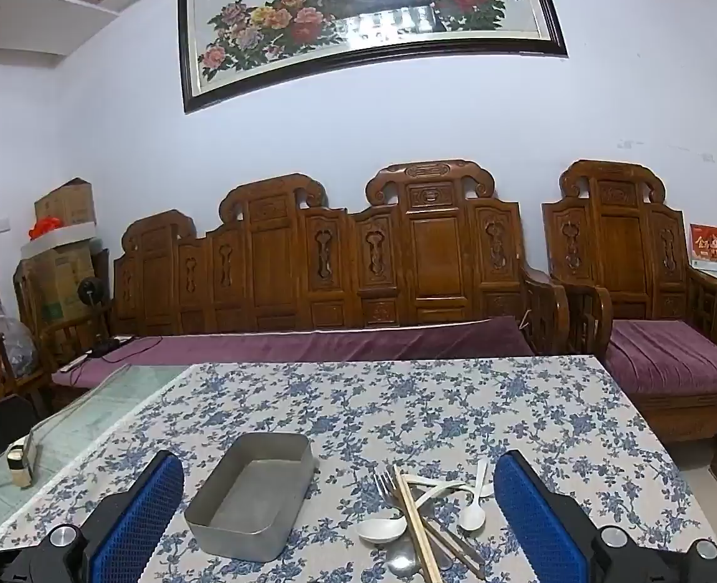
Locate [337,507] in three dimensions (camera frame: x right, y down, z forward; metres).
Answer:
(-0.026, 0.280, 0.446)

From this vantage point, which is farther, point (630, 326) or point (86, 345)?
point (86, 345)

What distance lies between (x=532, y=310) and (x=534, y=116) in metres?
0.822

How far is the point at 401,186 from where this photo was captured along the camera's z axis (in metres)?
1.536

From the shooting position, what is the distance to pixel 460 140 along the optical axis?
1464 mm

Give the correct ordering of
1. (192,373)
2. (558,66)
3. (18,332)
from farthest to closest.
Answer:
1. (18,332)
2. (558,66)
3. (192,373)

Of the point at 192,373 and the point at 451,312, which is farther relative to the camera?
the point at 451,312

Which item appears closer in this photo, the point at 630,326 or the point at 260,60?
the point at 630,326

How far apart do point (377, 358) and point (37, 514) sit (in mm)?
1033

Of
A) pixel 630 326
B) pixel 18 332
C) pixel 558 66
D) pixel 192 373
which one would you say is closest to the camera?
pixel 192 373

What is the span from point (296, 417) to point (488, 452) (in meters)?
0.360

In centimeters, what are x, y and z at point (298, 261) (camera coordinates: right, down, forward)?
(-25.6, -13.1, 164.4)

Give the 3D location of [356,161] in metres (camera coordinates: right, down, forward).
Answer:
(-0.004, -0.557, 1.581)

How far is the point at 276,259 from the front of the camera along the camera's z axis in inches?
65.72

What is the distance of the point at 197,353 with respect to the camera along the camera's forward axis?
1469 mm

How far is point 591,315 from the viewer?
95.7cm

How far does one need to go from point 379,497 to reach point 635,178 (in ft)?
5.272

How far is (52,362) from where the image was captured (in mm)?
1431

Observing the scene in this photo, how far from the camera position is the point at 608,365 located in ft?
2.952

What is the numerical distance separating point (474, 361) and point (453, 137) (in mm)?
1023

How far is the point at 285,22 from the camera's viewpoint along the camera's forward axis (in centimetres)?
148.8

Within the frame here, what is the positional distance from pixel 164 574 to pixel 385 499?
0.308m

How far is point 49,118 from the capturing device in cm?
184.6
